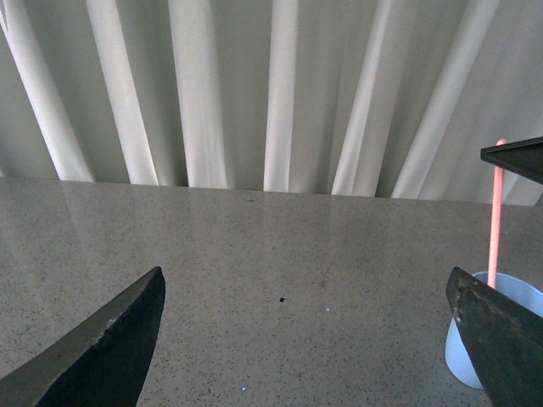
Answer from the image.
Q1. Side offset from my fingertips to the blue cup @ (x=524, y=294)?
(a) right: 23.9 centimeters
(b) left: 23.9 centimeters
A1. a

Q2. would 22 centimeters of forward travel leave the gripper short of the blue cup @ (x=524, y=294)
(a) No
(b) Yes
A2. a

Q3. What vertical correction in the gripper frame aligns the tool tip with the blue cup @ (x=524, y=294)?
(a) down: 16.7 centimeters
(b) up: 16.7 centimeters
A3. a

